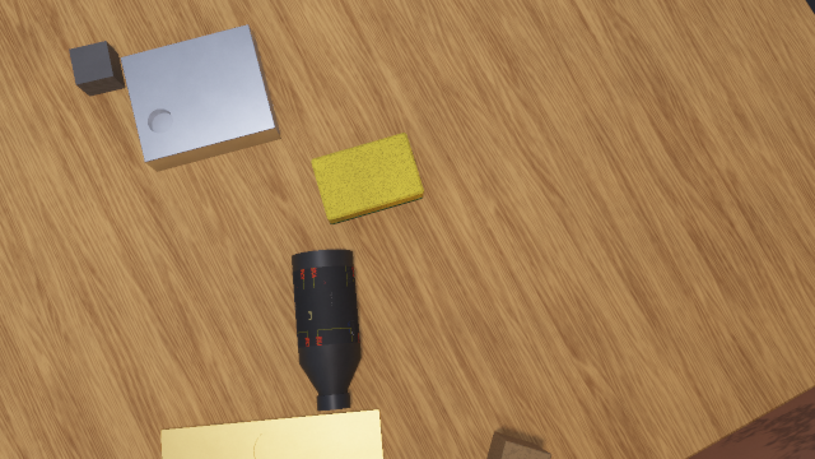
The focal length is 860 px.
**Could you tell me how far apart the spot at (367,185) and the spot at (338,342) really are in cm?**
15 centimetres

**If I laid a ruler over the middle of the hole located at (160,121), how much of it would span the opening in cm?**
2 centimetres

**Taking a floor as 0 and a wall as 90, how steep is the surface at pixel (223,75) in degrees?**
0 degrees

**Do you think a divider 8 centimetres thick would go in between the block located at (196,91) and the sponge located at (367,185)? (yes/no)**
no

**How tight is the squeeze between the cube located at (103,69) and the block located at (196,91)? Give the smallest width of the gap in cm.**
1 centimetre

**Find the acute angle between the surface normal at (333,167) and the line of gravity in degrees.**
0 degrees

